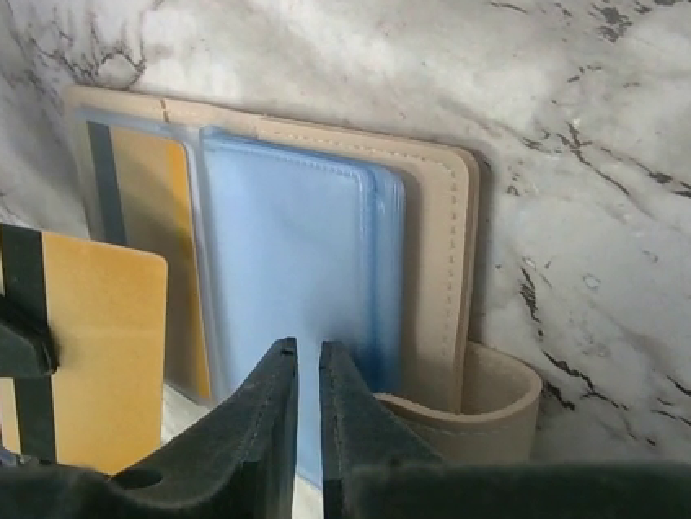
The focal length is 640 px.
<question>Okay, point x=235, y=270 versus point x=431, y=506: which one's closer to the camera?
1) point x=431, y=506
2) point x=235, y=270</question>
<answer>1)</answer>
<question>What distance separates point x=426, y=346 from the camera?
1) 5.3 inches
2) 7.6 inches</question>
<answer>1)</answer>
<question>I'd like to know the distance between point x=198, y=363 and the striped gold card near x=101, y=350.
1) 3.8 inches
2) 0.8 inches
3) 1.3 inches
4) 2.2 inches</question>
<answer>3)</answer>
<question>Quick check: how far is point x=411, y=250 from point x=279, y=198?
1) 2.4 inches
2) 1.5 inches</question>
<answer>2)</answer>
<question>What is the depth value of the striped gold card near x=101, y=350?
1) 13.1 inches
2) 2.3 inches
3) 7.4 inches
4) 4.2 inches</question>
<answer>3)</answer>
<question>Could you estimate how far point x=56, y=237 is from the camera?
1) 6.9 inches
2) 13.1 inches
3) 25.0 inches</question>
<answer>1)</answer>
